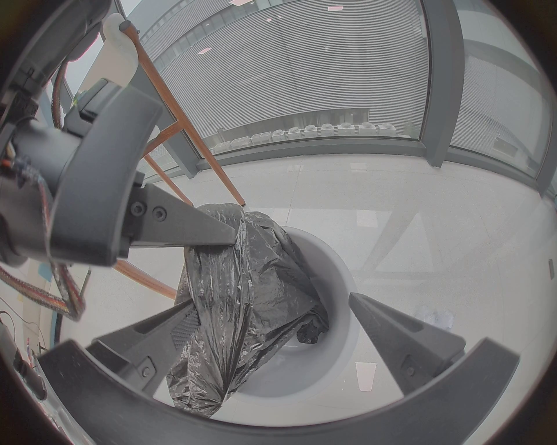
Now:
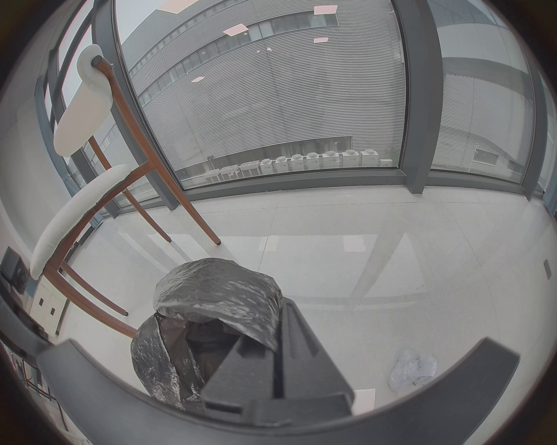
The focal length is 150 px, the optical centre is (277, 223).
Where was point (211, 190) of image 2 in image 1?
[231, 156]
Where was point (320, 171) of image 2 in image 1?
[339, 138]
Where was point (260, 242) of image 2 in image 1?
[285, 202]
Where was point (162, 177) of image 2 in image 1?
[191, 137]
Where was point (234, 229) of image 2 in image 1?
[258, 191]
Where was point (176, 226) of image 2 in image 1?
[197, 192]
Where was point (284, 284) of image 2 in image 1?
hidden
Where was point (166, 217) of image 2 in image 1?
[186, 185]
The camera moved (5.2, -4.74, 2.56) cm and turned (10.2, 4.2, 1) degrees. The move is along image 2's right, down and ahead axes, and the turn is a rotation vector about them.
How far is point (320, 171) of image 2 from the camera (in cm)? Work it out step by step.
In image 1: (339, 138)
Lens distortion: too large to triangulate
Depth ~ 75.4 cm
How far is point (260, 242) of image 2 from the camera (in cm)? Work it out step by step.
In image 1: (285, 202)
Lens distortion: small
Without the rotation = (285, 202) rotated by (-10.2, -4.2, -1) degrees = (274, 229)
Disparity in x = 274 - 260 = 14 px
Pixels from centre = 274 - 277 = -3 px
Depth = (focal length * move right - pixels from centre * move ahead) / disparity = (150 * 5.2 - (-3) * 2.56) / 14 = (780 - (-7.68)) / 14 = 787.68 / 14 = 56.3 cm
